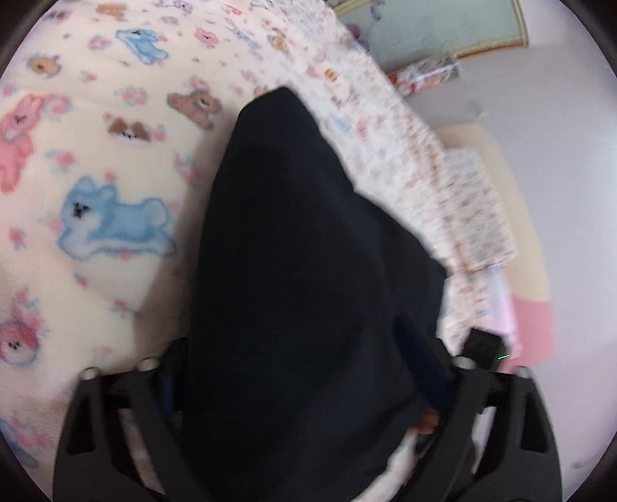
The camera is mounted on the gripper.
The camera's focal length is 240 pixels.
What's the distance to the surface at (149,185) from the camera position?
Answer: 89mm
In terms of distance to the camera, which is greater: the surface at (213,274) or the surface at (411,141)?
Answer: the surface at (411,141)
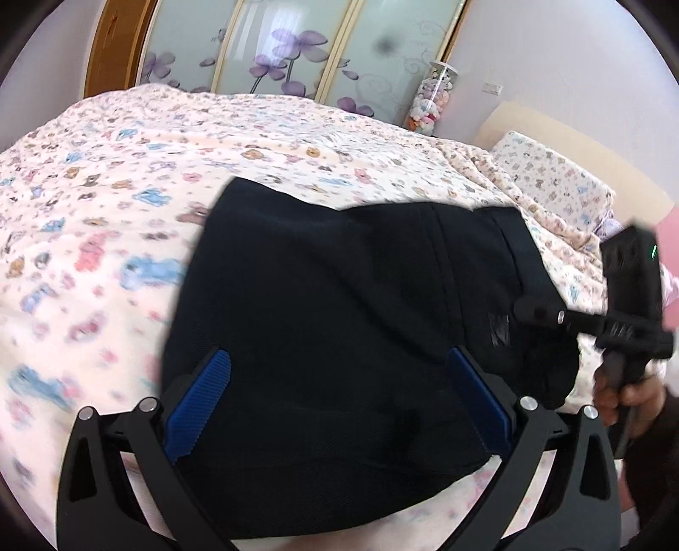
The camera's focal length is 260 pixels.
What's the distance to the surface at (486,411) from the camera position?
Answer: 71mm
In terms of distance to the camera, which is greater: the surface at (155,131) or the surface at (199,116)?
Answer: the surface at (199,116)
